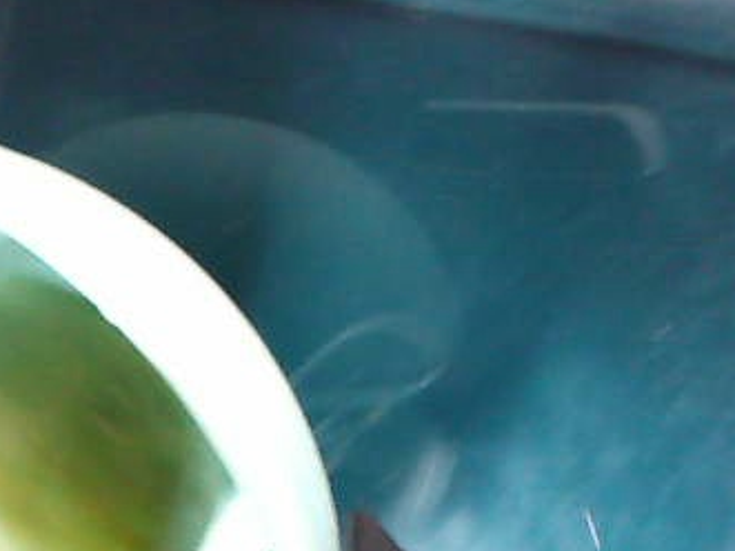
Q: What depth would a depth sensor at the camera report for the spot at (287, 205), in cm? No need to be exact. Reply in plain English.
A: The camera is separated from the spot at (287, 205) by 16 centimetres.
Q: What is the Euclidean distance between the spot at (593, 221) and the spot at (522, 321), in cm? No need to be exact. Reply in plain English.
A: The Euclidean distance from the spot at (593, 221) to the spot at (522, 321) measures 2 centimetres.
Q: Could you estimate how far the spot at (682, 256) is from the camera, in cm? No need to be exact. Reply in plain English.
A: In this image, the depth of the spot at (682, 256) is roughly 15 centimetres.
Q: Give the 3D distance separating the spot at (116, 174) and the spot at (682, 256). In cm, please. No need to be exact. Reply in plain English.
A: Measured point to point, the spot at (116, 174) and the spot at (682, 256) are 9 centimetres apart.
Q: For this image, determine the depth of the spot at (569, 109). In cm, please. No need to be exact. Reply in plain English.
A: The distance between the lens and the spot at (569, 109) is 15 centimetres.
Q: Need depth of the spot at (522, 321) from the camera. In cm, please. No need to be exact. Reply in plain English.
A: The estimated depth of the spot at (522, 321) from the camera is 15 centimetres.
Q: Give the depth of the spot at (420, 283) relative to the camera. In cm, please. No need to be exact. Reply in plain English.
A: In this image, the depth of the spot at (420, 283) is roughly 15 centimetres.
